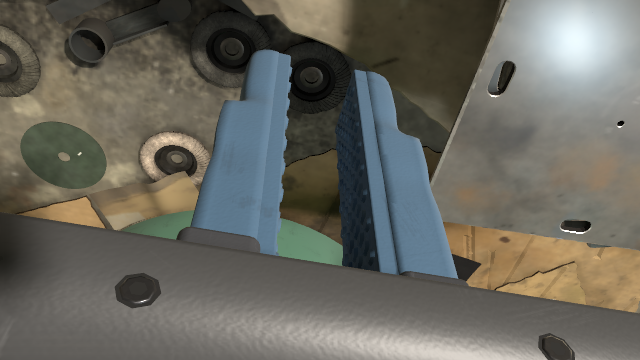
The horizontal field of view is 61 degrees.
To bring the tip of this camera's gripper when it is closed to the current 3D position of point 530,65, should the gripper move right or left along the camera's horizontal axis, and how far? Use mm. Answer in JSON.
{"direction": "right", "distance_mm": 133}

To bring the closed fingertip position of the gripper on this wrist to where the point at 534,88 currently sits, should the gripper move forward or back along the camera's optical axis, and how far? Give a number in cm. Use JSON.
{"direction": "forward", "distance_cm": 19.6}

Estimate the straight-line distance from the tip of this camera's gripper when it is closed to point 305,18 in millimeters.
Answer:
327

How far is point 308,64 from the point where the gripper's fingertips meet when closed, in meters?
0.506

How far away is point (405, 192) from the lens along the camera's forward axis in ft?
0.347

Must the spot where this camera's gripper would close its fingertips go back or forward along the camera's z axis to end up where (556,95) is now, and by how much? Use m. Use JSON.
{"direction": "forward", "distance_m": 0.199}

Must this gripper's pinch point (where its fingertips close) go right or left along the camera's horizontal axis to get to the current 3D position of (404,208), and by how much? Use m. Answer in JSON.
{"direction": "right", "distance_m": 0.017}

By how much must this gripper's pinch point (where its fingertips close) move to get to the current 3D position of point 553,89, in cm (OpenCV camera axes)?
(15.2, -3.4, 19.6)

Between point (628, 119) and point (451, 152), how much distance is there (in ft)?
0.387

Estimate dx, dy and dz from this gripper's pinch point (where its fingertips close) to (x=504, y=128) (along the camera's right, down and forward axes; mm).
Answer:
(127, -11, 214)

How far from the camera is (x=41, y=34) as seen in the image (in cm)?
62.1

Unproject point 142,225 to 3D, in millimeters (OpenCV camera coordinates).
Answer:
(-252, 64, 764)

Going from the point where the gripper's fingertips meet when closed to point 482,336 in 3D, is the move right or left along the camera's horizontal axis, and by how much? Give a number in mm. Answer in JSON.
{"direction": "right", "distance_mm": 21}

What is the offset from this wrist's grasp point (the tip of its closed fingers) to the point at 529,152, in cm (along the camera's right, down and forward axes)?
(14.8, 0.5, 22.7)

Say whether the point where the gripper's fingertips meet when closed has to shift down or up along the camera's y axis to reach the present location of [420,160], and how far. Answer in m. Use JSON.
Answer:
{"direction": "down", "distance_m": 0.020}

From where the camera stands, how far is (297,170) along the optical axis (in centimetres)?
74.2

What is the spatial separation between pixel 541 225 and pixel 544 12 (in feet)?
0.574

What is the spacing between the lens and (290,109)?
0.685 metres

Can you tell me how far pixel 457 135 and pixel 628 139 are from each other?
11.9cm

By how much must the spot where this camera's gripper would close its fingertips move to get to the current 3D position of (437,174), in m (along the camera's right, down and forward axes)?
(0.086, 0.020, 0.238)
